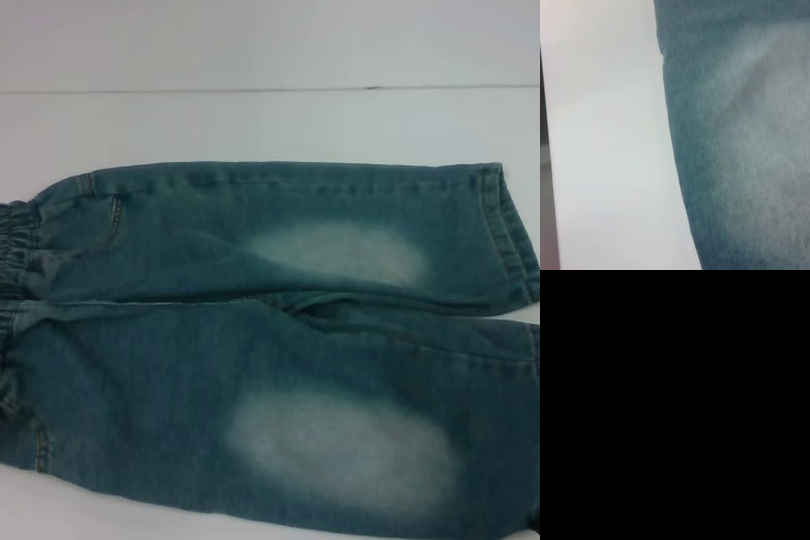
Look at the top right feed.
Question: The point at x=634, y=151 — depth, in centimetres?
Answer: Roughly 29.4 cm

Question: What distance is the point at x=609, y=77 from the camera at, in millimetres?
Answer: Roughly 351 mm

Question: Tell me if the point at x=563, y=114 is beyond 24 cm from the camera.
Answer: Yes

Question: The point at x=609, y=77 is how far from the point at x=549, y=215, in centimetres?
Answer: Roughly 41.1 cm

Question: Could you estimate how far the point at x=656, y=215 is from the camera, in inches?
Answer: Roughly 10.1 in

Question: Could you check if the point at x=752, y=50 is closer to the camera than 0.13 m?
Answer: No

